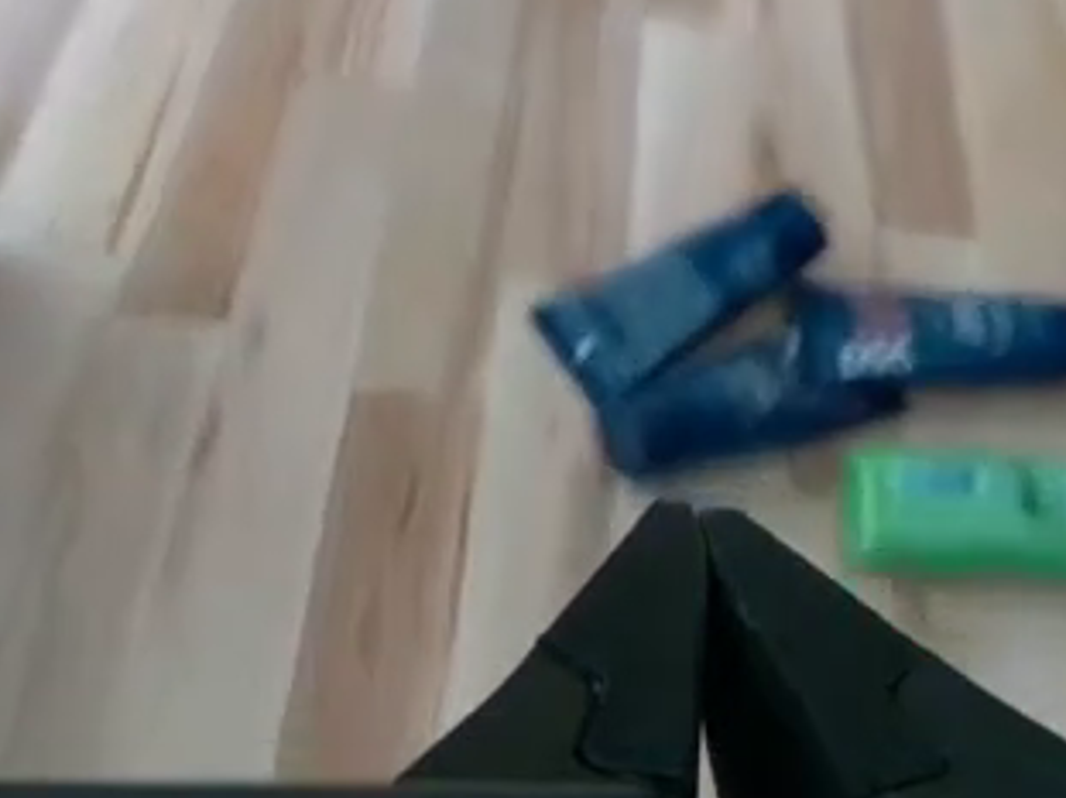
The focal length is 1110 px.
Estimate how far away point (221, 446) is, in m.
0.352
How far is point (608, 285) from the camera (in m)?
0.384
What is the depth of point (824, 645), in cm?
7.4
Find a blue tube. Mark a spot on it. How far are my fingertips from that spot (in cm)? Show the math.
Where the fingertips would meet: pixel (692, 576), depth ≈ 11.0 cm
Blue tube: pixel (625, 323), depth ≈ 37.6 cm
Forward = object depth - fingertip depth = 37.6 - 11.0 = 26.6 cm
Right of the fingertips ≈ 0.2 cm
Down from the fingertips ≈ -3.9 cm
Total distance = √(forward² + right² + down²) = √(26.6² + 0.2² + (-3.9)²) = 26.9 cm
